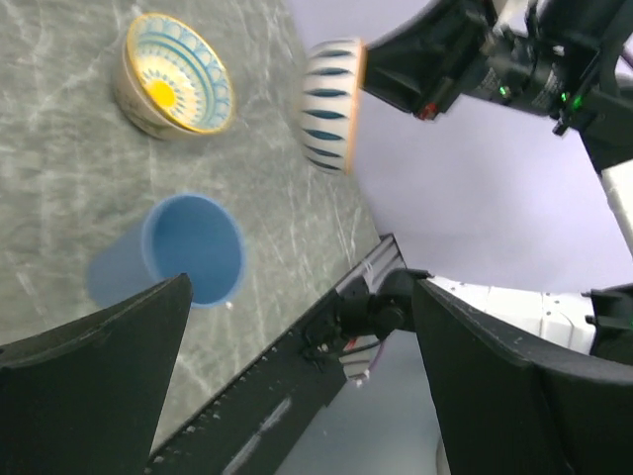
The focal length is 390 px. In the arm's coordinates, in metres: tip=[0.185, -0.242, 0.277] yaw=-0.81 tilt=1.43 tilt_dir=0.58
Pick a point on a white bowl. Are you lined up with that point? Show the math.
White bowl: pixel (334, 69)
Going straight down, the gripper lands at: (41, 354)
Error right in the picture ~ 0.049 m
Error up in the picture ~ 0.177 m
Picture right, in the arm's axes = (cos(yaw), sin(yaw)) = (cos(-0.81), sin(-0.81)) = (0.689, -0.724)
Picture up, in the arm's axes = (-sin(yaw), cos(yaw)) = (0.724, 0.689)
Move = error right * picture right + error up * picture up = 0.049 * (0.689, -0.724) + 0.177 * (0.724, 0.689) = (0.162, 0.086) m
New position = tip + move = (0.185, -0.242) + (0.162, 0.086) = (0.347, -0.156) m
Distance to move = sqrt(0.162**2 + 0.086**2) = 0.183 m
Lined up (within 0.02 m)? 0.183 >= 0.02, so no
